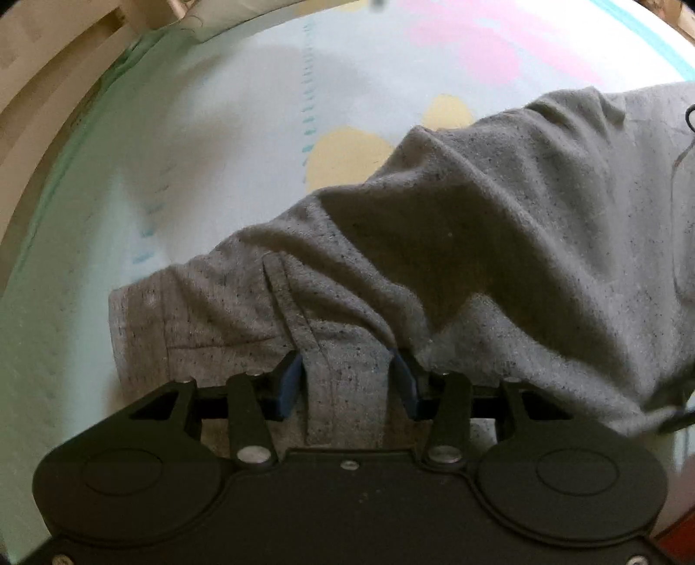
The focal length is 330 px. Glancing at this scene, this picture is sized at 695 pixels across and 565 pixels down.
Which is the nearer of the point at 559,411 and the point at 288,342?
the point at 559,411

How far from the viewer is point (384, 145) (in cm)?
20.0

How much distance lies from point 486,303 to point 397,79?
0.693 ft

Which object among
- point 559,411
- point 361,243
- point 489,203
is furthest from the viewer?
point 361,243

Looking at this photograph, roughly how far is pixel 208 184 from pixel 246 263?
0.11 metres

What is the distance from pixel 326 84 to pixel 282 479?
0.29 meters

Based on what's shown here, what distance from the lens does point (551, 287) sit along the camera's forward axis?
0.344ft

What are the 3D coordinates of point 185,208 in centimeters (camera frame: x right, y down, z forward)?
(-12.9, -5.8, 21.4)

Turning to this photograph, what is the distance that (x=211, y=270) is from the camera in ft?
0.50

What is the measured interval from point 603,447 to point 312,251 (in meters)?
0.13

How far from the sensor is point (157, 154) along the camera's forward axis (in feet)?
0.84

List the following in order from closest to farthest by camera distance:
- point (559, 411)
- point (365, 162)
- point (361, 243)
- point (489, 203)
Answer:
point (559, 411) < point (489, 203) < point (361, 243) < point (365, 162)

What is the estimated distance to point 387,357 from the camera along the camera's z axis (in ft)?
0.44

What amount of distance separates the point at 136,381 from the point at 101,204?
0.23 m

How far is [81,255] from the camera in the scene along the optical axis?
0.23m

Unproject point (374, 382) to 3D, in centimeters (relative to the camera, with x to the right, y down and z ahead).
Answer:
(0.8, 4.2, 13.2)

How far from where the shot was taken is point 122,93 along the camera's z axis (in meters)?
0.39

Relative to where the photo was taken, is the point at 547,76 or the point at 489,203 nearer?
the point at 489,203

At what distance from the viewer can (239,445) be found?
0.06 metres

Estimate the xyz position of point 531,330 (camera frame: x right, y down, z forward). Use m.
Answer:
(0.071, 0.018, 0.113)

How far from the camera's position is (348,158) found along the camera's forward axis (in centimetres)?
20.1

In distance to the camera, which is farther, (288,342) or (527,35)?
(527,35)
